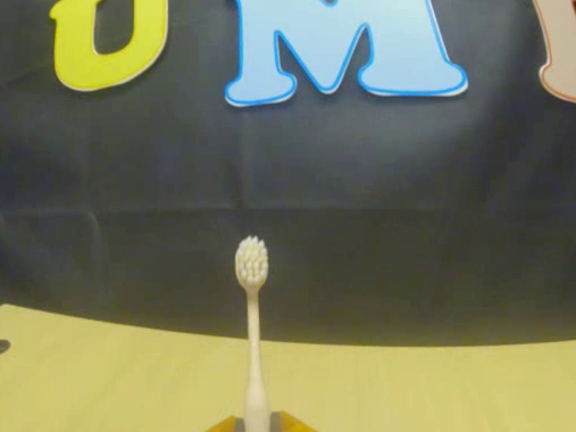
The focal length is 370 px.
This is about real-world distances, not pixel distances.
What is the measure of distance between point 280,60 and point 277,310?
46.4 cm

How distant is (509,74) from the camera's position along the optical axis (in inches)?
17.02

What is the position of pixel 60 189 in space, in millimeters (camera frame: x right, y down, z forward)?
(-462, -78, 648)

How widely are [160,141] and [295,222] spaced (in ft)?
0.934

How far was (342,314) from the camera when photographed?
0.566 metres

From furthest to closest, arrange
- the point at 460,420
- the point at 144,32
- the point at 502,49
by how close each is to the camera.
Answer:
1. the point at 144,32
2. the point at 502,49
3. the point at 460,420

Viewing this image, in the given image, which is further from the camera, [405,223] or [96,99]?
[96,99]

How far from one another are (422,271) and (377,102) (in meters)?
0.291

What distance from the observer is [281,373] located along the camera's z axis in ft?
1.289

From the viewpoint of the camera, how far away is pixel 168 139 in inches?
23.50

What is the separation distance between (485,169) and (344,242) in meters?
0.251

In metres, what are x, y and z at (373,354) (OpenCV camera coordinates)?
(0.115, 0.201, 0.438)

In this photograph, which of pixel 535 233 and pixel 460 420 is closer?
pixel 460 420

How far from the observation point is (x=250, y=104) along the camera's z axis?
557mm

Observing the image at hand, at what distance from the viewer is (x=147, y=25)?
1.898ft

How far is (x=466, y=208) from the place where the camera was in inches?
19.54

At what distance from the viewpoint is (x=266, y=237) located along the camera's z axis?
57.9cm
